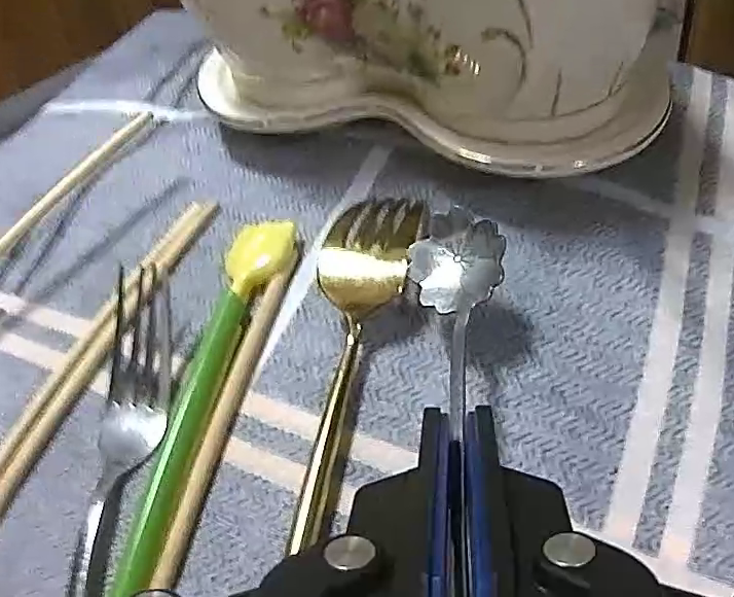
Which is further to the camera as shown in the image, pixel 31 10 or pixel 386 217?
pixel 31 10

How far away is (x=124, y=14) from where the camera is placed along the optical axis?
121.5 cm

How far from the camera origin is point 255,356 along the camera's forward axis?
0.188 m

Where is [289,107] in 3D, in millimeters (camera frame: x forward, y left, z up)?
(225, 30, 70)

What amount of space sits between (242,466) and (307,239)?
3.23 inches

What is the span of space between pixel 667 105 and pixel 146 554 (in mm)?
212

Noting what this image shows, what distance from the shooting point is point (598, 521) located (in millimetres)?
139

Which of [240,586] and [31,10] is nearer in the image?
[240,586]

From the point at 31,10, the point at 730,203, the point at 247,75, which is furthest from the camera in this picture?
the point at 31,10

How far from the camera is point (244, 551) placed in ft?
0.502

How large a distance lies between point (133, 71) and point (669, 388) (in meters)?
0.299

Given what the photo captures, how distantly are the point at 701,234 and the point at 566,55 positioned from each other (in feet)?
0.249

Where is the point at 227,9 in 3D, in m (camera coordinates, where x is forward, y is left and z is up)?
(0.188, 0.048, 0.093)

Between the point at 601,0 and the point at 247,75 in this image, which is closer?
the point at 601,0

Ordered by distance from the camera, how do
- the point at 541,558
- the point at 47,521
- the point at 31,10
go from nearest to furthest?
1. the point at 541,558
2. the point at 47,521
3. the point at 31,10

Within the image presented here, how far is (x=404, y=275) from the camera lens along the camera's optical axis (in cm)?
17.6

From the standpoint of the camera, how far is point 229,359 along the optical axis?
0.614ft

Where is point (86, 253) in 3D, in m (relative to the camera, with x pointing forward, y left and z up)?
(0.232, 0.111, 0.017)

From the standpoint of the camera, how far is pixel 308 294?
201 mm

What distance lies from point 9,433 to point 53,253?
0.079 m

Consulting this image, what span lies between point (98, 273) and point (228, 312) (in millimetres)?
68

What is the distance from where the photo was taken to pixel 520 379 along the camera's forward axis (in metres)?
0.168

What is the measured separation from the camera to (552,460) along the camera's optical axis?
0.499 feet
